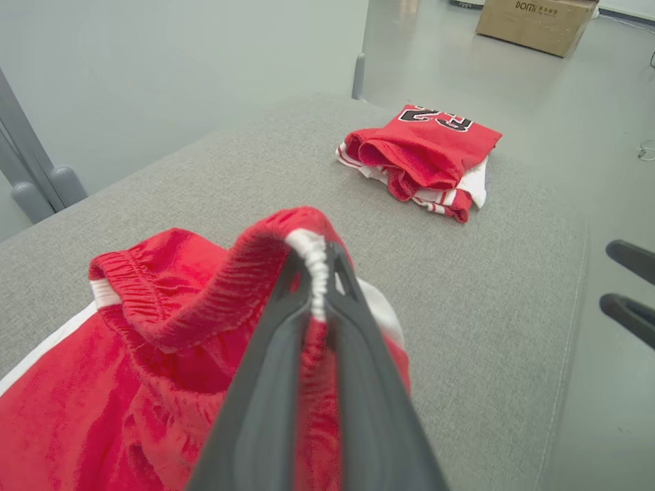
Query: How far back from the lens is the spot at [75, 309]? Roughly is fine.
Result: 246 mm
Query: Find which of the spot at [647, 392] and the spot at [504, 295] lies farther from the camera.
Result: the spot at [647, 392]
Query: Under 1000 mm from the camera, the spot at [598, 55]? Return a boolean.
Result: false
